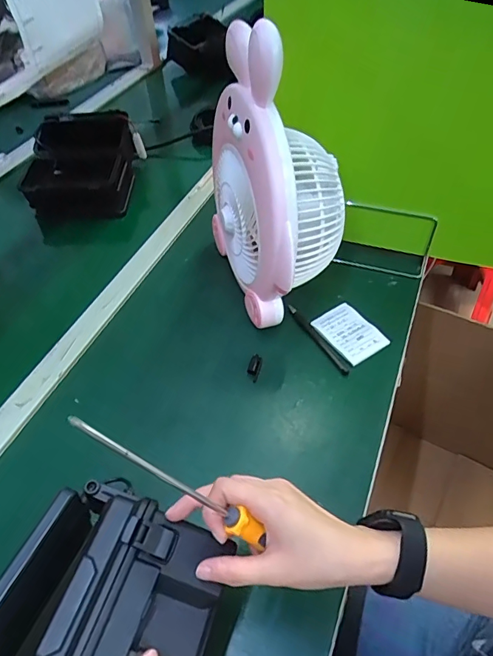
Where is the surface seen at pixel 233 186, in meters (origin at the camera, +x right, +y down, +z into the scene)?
(-0.016, -0.177, 0.562)

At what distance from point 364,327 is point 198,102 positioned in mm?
1010

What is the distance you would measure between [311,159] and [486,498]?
1.005m

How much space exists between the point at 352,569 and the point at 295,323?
35.0 cm

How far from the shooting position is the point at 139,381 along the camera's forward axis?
58.0 cm

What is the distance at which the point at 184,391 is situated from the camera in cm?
57.3

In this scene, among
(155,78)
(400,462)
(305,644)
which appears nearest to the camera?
(305,644)

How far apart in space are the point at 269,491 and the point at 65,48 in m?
0.516

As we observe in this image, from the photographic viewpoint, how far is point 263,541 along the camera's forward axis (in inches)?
13.52

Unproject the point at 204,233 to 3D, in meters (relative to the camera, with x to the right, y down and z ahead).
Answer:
(-0.068, -0.153, 0.726)

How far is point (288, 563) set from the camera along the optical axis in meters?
0.328

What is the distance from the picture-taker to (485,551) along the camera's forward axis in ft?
1.158

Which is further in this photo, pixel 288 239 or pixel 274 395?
pixel 274 395

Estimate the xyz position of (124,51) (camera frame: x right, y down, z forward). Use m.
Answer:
(-0.358, -0.809, 1.317)

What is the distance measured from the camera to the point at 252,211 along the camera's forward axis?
0.528 m

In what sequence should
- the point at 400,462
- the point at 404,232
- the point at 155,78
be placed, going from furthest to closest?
the point at 155,78 > the point at 400,462 > the point at 404,232

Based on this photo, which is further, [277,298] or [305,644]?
[277,298]

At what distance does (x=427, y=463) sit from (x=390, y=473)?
103 millimetres

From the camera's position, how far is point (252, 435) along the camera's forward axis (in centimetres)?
53.9

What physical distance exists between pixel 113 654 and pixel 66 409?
0.306 m

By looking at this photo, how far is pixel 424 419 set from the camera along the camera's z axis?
1160mm

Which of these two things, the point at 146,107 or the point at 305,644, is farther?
the point at 146,107

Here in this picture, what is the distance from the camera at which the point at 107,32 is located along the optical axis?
1.307 meters
